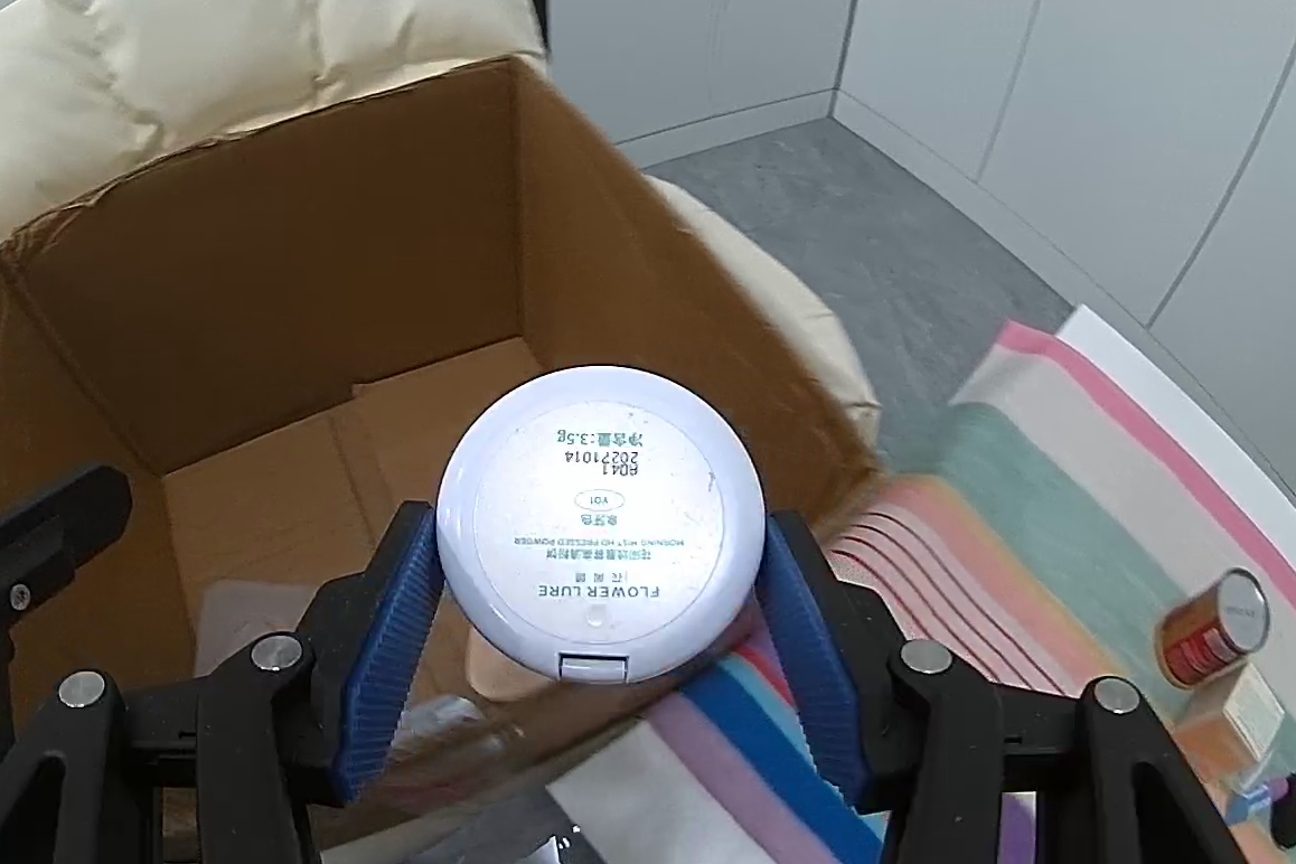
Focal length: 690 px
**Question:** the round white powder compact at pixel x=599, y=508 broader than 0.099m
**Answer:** No.

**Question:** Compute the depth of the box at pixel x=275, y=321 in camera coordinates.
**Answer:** 0.375m.

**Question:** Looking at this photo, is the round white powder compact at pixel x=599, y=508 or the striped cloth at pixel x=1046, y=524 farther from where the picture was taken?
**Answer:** The striped cloth.

